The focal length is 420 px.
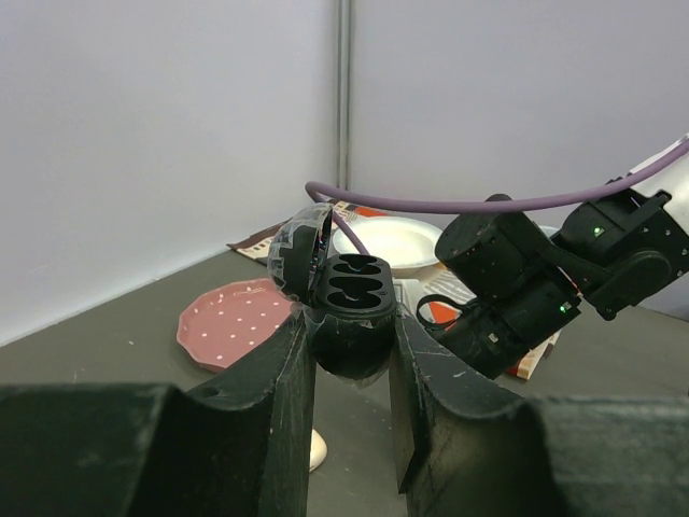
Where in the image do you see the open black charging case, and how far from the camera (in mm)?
(350, 294), 130 mm

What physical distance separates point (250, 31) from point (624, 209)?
65.4 cm

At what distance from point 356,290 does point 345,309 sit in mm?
19

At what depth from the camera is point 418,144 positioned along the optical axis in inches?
34.03

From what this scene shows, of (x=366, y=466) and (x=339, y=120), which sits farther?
(x=339, y=120)

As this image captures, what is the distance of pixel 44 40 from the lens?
0.496 meters

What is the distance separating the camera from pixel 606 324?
0.607 metres

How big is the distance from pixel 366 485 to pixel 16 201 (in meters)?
0.536

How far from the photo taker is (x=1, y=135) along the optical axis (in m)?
0.493

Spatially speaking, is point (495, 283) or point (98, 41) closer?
point (495, 283)

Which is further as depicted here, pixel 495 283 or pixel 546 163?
pixel 546 163

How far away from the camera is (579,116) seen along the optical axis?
0.668 meters

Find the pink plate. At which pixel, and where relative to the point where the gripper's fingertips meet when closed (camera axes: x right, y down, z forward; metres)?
[231, 319], offset (-0.165, 0.064, 0.435)

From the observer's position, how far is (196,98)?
67.1cm

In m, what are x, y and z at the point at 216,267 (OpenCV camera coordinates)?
(-0.231, 0.015, 0.728)

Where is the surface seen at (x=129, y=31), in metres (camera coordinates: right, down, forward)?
(-0.298, -0.308, 0.563)

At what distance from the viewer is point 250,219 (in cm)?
84.4

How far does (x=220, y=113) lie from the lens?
0.714 m

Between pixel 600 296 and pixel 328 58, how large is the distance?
765 millimetres
